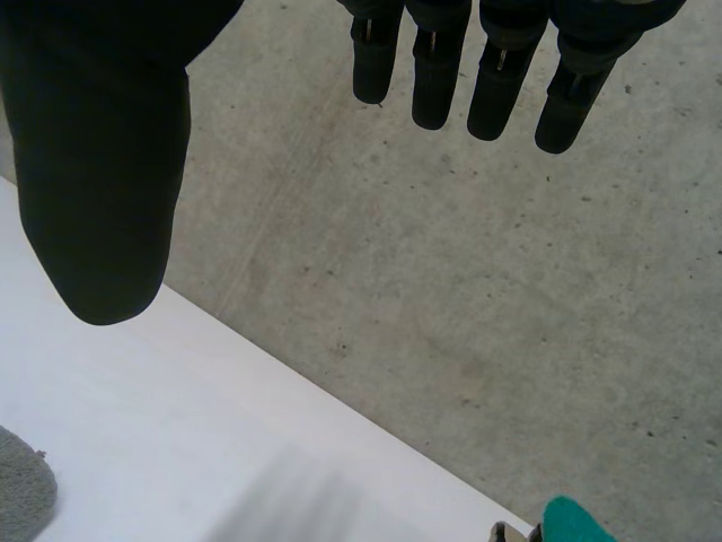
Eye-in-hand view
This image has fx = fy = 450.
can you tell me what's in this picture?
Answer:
a black robotic hand hangs over a white surface and a speckled grey floor, with a fuzzy grey item at the left edge and something teal at the bottom.
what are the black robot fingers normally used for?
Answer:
gripping and picking things up
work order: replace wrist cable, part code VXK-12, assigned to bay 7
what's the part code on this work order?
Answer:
the part code is VXK-12.
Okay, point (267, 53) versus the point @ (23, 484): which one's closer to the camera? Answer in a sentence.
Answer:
Measured from the camera, the closer of point (267, 53) and the point @ (23, 484) is the point @ (23, 484).
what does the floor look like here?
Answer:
it's a bare grey concrete-looking floor with small dark specks.
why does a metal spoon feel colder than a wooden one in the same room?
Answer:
metal conducts heat away from your hand faster than wood does.
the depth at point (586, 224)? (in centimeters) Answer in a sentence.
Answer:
The depth of point (586, 224) is 61.8cm.
